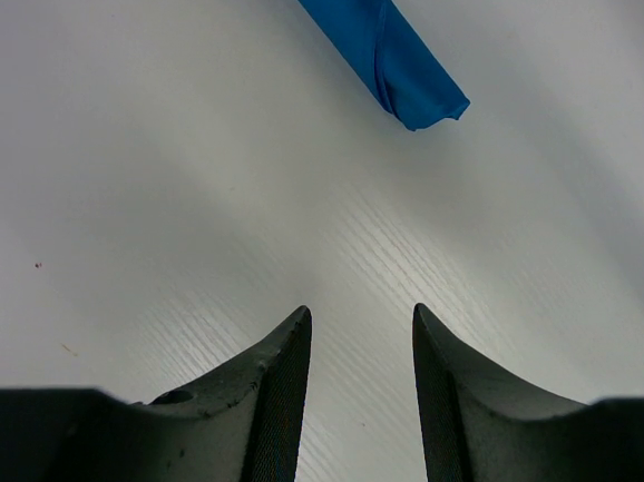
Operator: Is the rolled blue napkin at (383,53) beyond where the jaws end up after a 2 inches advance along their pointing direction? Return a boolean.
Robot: True
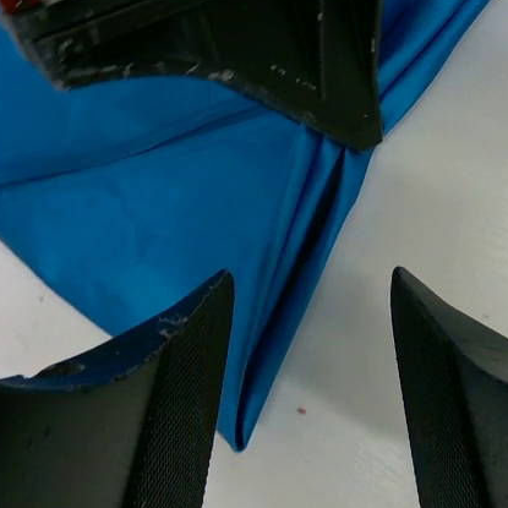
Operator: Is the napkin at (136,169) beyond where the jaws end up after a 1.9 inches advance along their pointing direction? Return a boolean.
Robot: True
